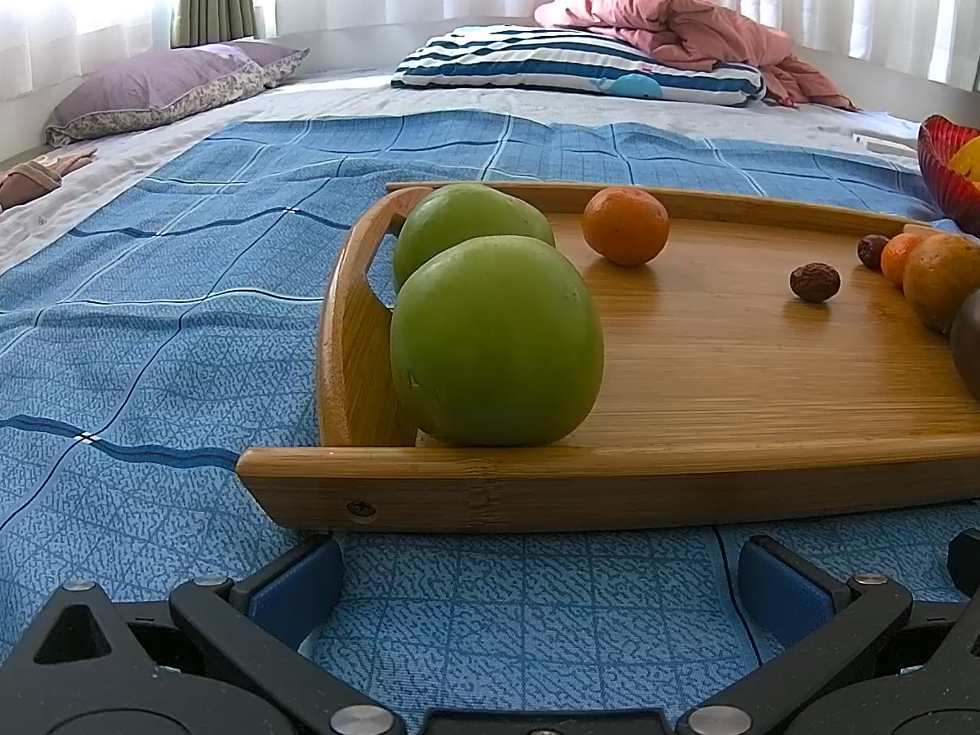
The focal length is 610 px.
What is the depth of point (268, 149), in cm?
47.6
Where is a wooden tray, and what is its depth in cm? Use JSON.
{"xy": [744, 400], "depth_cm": 20.5}
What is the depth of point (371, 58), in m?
1.446
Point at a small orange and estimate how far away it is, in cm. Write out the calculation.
Position in the image: (626, 223)
Opposite edges: (590, 201), (662, 248)
Size in the image = √((662 − 590)² + (248 − 201)²) = 86 px
True size ≈ 4.1 cm
Distance from the camera = focal length × true size / size in the image = 610 × 4.1 / 86 = 29.1 cm
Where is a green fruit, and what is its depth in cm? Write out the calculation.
Position in the image: (495, 340)
Opposite edges: (390, 340), (602, 340)
Size in the image = 602 − 390 = 212 px
True size ≈ 5.3 cm
Distance from the camera = focal length × true size / size in the image = 610 × 5.3 / 212 = 15.2 cm
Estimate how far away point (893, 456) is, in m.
0.152
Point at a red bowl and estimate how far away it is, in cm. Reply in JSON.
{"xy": [957, 197], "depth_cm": 44.9}
